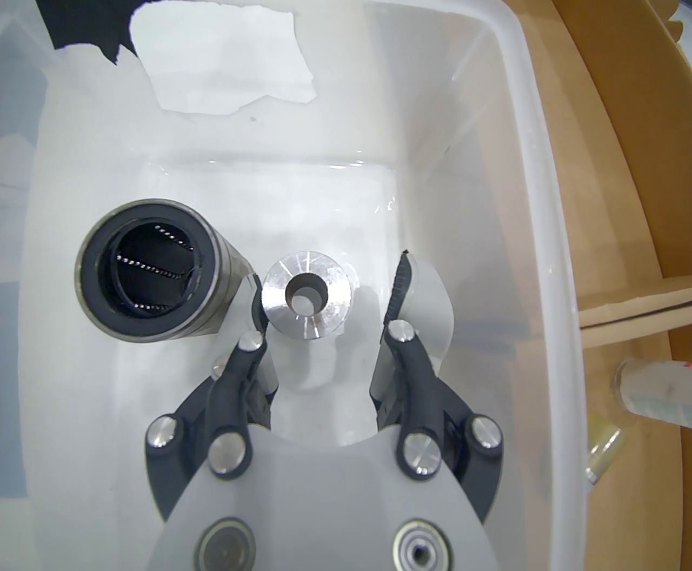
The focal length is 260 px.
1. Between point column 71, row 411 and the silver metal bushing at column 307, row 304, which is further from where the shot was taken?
Point column 71, row 411
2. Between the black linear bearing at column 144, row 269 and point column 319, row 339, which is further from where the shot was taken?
Point column 319, row 339
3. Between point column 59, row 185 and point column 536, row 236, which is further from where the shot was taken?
Point column 59, row 185
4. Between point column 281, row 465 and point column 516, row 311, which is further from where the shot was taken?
Point column 516, row 311
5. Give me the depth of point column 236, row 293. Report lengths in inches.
4.3 inches
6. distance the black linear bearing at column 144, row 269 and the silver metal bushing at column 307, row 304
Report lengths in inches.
2.8 inches
